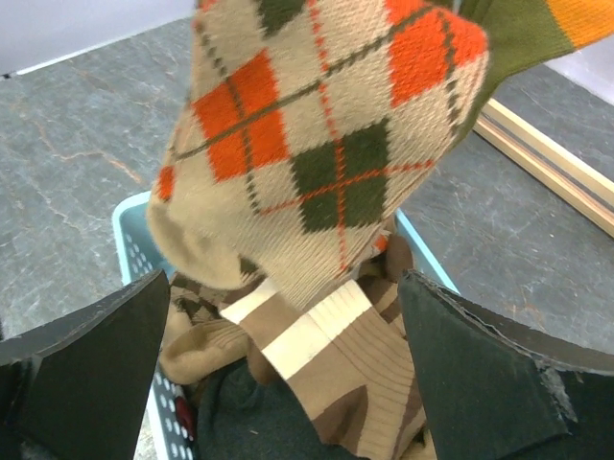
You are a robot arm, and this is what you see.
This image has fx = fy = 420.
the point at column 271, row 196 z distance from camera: 136 mm
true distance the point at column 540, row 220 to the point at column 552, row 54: 260 mm
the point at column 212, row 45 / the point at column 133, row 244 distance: 253 mm
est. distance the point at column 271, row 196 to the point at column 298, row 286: 35 mm
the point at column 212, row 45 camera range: 119 mm
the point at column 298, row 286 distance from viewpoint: 149 mm
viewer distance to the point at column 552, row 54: 201 mm
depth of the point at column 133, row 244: 334 mm
